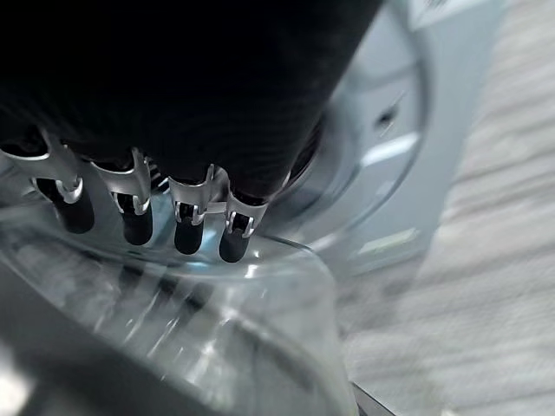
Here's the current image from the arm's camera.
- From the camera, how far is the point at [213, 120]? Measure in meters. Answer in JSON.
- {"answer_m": 0.054}
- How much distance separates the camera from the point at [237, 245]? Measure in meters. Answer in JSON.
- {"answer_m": 0.145}
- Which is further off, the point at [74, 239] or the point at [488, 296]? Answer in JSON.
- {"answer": "point at [488, 296]"}
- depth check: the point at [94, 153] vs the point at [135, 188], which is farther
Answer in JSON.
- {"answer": "point at [135, 188]"}
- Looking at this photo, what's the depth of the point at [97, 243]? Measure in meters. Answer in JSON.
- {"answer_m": 0.179}
